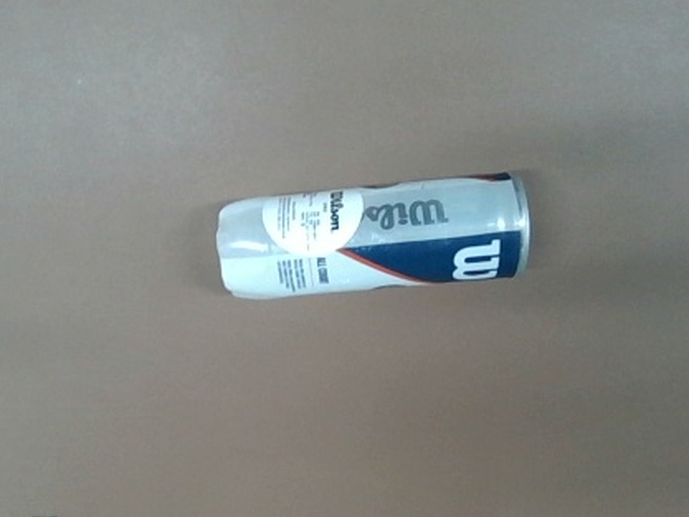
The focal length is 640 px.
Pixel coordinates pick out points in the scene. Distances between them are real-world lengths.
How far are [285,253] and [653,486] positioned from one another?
387 millimetres

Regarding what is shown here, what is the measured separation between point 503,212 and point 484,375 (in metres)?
0.161

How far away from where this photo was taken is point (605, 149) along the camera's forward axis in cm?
49.8

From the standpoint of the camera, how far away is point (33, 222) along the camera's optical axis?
508 mm

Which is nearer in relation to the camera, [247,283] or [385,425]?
[247,283]

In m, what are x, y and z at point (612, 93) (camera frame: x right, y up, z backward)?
(0.192, 0.118, -0.490)

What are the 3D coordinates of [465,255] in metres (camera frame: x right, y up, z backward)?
(0.081, 0.001, -0.444)

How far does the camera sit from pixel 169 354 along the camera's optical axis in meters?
0.533

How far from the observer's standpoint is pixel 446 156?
499mm

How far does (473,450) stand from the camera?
0.552m

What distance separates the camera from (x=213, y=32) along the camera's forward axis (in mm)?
478

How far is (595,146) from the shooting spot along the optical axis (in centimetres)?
49.8

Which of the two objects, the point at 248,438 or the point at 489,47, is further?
the point at 248,438

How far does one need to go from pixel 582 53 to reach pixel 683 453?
0.340 m

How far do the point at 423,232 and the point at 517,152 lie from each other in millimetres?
114

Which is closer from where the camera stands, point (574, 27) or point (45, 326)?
point (574, 27)

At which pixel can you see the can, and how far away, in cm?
(372,237), 43.9 cm

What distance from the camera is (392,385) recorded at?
21.23 inches
